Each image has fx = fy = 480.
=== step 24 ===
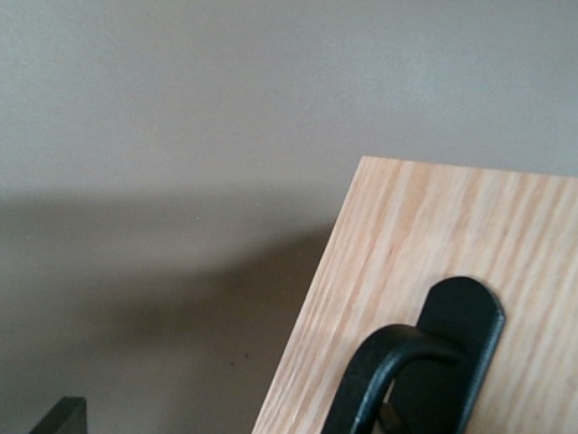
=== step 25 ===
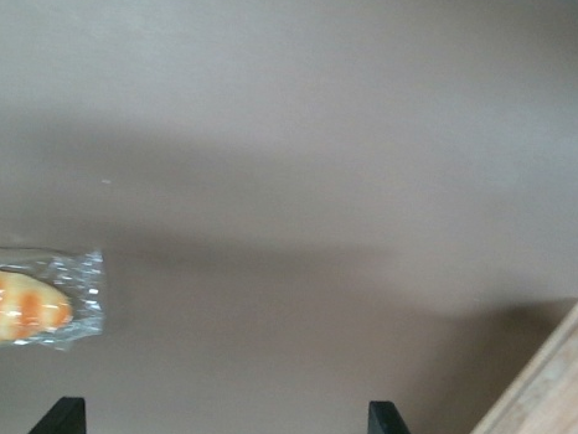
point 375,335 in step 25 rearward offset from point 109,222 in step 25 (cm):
12.5
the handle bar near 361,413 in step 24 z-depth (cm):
13.9
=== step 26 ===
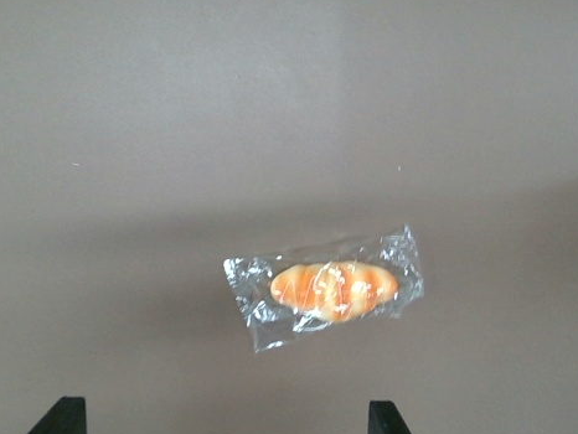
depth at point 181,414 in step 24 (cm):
38.8
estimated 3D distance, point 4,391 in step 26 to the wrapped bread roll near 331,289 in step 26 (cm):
37.8
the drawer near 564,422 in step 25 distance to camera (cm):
55.8
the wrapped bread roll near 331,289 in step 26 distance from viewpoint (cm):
50.4
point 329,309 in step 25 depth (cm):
52.5
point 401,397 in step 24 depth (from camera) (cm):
16.5
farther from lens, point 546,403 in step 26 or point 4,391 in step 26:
point 546,403 in step 26
